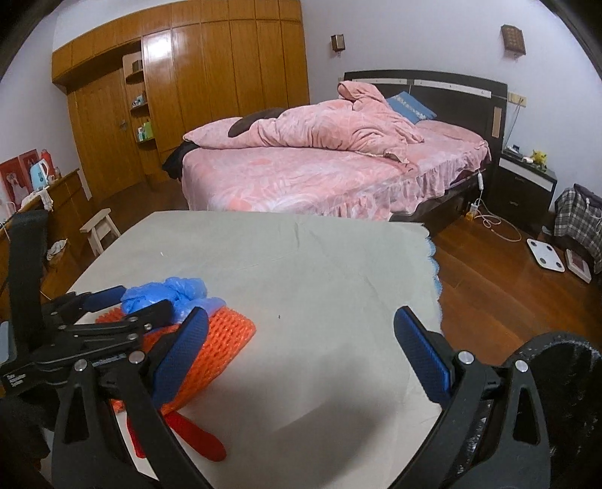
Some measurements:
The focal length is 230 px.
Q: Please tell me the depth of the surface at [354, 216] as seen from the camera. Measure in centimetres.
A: 69.3 centimetres.
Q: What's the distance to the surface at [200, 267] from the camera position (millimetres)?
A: 292 millimetres.
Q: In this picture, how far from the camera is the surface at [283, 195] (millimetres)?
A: 587 millimetres.
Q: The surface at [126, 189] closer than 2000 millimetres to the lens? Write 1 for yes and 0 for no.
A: 0
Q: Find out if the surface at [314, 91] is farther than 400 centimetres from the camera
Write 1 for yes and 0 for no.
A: 0
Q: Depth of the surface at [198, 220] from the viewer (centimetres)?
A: 40.0 centimetres.
